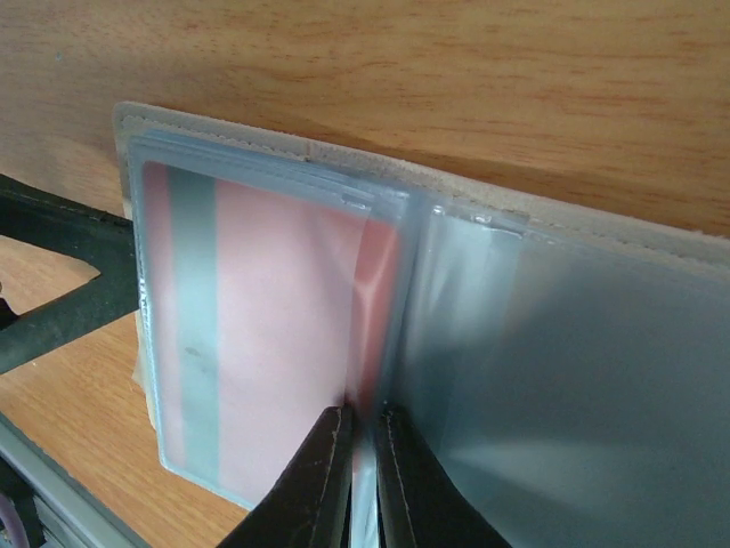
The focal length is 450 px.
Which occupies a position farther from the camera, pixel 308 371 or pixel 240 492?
pixel 240 492

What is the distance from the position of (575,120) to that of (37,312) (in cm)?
11.5

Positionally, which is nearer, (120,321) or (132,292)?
(132,292)

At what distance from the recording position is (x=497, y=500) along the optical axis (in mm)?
82

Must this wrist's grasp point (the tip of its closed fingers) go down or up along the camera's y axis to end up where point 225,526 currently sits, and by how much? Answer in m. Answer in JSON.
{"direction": "down", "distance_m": 0.056}

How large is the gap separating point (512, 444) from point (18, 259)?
20.1 centimetres

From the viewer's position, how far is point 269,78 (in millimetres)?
87

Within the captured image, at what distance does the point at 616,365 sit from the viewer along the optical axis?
0.208 feet

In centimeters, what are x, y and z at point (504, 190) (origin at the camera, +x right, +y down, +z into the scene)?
(2.2, -1.2, 6.8)

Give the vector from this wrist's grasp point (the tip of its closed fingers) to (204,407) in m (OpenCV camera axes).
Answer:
(-0.040, 0.000, 0.016)

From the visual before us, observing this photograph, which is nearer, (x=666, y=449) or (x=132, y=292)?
(x=666, y=449)

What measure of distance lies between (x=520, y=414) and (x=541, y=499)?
1.7 centimetres

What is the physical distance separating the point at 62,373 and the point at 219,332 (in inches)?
5.61

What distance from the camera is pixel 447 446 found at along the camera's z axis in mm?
83

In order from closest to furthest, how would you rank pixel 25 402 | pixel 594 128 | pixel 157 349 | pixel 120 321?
pixel 594 128 → pixel 157 349 → pixel 120 321 → pixel 25 402

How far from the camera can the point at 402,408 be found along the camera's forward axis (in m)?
0.088

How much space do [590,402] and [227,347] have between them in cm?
7.2

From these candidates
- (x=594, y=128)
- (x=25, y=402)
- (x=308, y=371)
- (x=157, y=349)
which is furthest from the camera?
(x=25, y=402)

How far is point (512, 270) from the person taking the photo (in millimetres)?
68

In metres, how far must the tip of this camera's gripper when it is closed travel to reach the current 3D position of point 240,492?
0.049

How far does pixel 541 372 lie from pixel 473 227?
0.025m

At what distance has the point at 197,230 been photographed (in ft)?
0.299

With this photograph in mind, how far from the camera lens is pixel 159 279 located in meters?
0.102

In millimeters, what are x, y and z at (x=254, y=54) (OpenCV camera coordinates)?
(-21, -42, 87)

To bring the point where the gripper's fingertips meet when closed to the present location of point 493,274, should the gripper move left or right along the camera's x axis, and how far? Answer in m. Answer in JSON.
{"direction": "right", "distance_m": 0.020}

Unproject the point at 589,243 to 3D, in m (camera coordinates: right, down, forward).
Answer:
(0.031, -0.004, 0.062)

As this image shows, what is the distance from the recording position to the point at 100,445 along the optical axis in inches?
7.76
